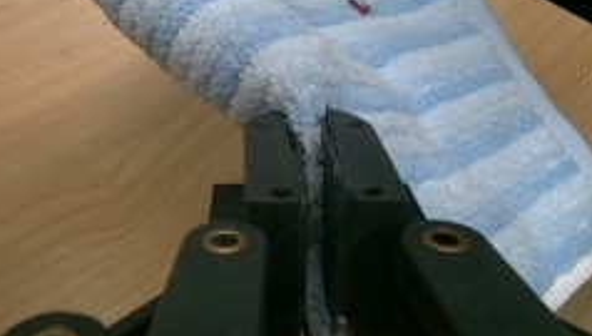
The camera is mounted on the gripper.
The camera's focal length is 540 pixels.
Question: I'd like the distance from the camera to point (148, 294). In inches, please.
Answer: 9.1 inches

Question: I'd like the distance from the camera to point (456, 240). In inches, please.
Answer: 2.9 inches

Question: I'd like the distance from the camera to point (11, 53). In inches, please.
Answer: 11.9 inches

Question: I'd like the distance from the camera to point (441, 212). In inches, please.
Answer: 5.6 inches

